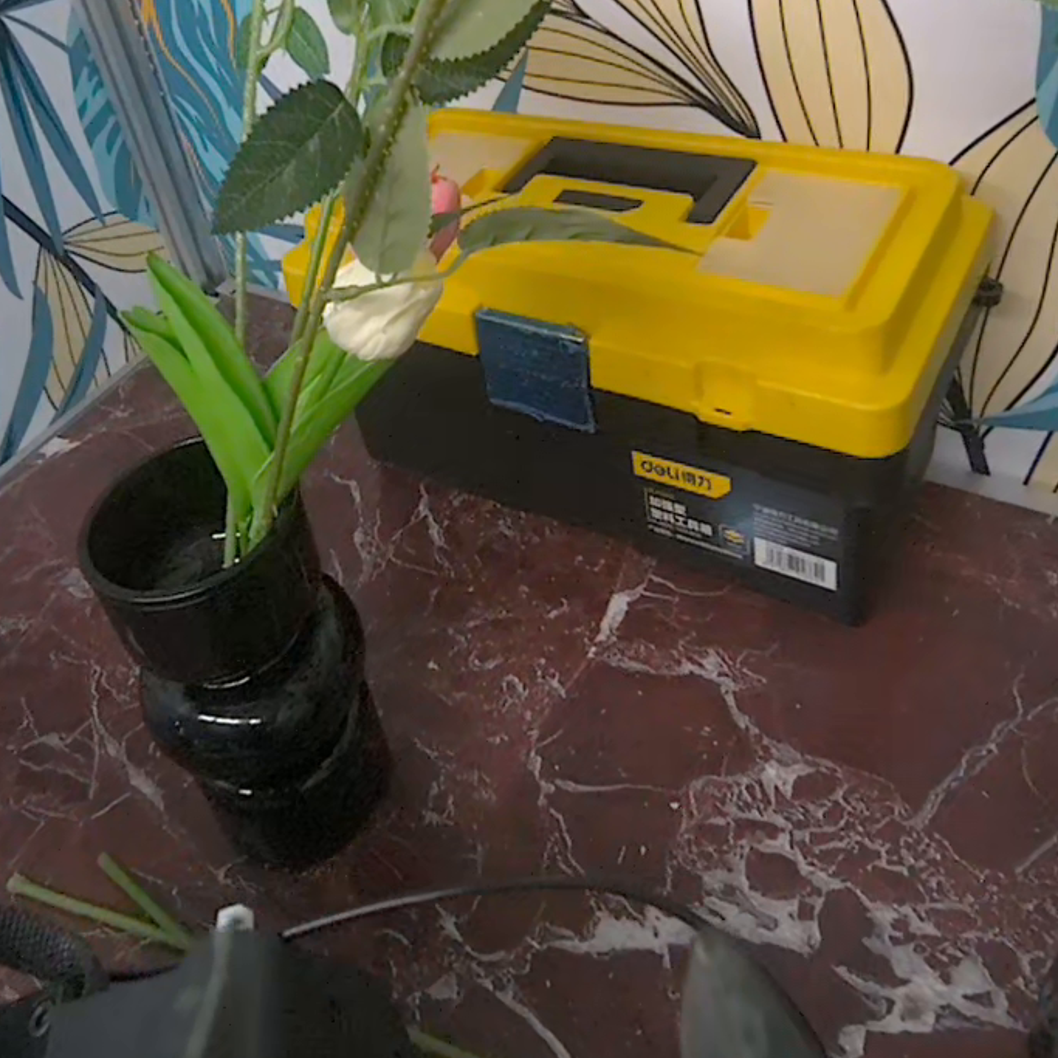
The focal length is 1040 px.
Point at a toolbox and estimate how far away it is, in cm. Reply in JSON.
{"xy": [693, 395], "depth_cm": 49.0}
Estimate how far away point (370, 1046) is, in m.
0.228
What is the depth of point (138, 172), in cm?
92.3
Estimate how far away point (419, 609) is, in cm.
61.0
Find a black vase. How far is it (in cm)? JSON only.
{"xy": [250, 642], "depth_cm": 42.1}
